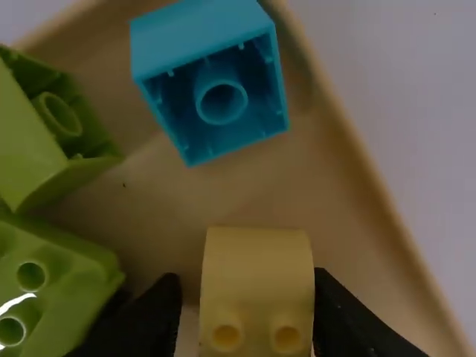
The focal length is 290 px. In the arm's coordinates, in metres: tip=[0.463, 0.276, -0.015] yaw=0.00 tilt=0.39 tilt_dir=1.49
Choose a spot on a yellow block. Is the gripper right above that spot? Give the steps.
Yellow block: at (257, 285)
Where the gripper would land: (245, 286)
Error right in the image ~ 0.003 m
Error up in the image ~ 0.005 m
Image right, in the arm's axes = (cos(yaw), sin(yaw)) = (cos(0.00), sin(0.00)) = (1.000, 0.000)
Image up, in the arm's axes = (-sin(yaw), cos(yaw)) = (0.000, 1.000)
Move = error right * image right + error up * image up = 0.003 * (1.000, 0.000) + 0.005 * (0.000, 1.000) = (0.003, 0.005) m
New position = tip + move = (0.463, 0.276) + (0.003, 0.005) = (0.466, 0.281) m
Distance to move = sqrt(0.003**2 + 0.005**2) = 0.006 m
Lined up (within 0.02 m)? 0.006 < 0.02, so yes
